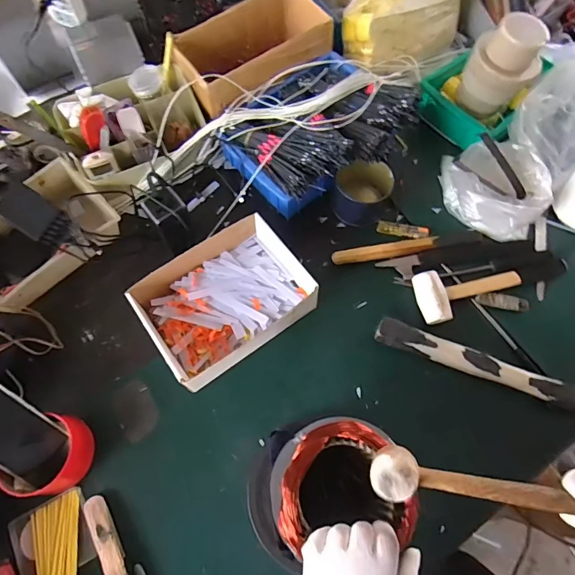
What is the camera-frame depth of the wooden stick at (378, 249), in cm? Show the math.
Edges: (331, 259), (435, 243)
Real size parallel to the image plane ≈ 18.1 cm
Size in pixels = √((435 − 331)² + (259 − 243)²) = 105 px
Focal length ≈ 410 px
Depth = focal length × real size ÷ size in pixels = 410 × 18.1 ÷ 105 = 70.7 cm
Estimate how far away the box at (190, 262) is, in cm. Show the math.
Edges: (155, 346), (291, 251)
Real size parallel to the image plane ≈ 26.1 cm
Size in pixels = √((291 − 155)² + (346 − 251)²) = 166 px
Depth = focal length × real size ÷ size in pixels = 410 × 26.1 ÷ 166 = 64.5 cm
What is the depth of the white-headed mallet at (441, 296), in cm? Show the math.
Edges: (416, 302), (517, 273)
Real size parallel to the image plane ≈ 17.0 cm
Size in pixels = √((517 − 416)² + (302 − 273)²) = 105 px
Depth = focal length × real size ÷ size in pixels = 410 × 17.0 ÷ 105 = 66.4 cm
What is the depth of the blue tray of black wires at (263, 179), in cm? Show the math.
Edges: (234, 169), (353, 66)
Real size parallel to the image plane ≈ 28.0 cm
Size in pixels = √((353 − 234)² + (169 − 66)²) = 157 px
Depth = focal length × real size ÷ size in pixels = 410 × 28.0 ÷ 157 = 73.1 cm
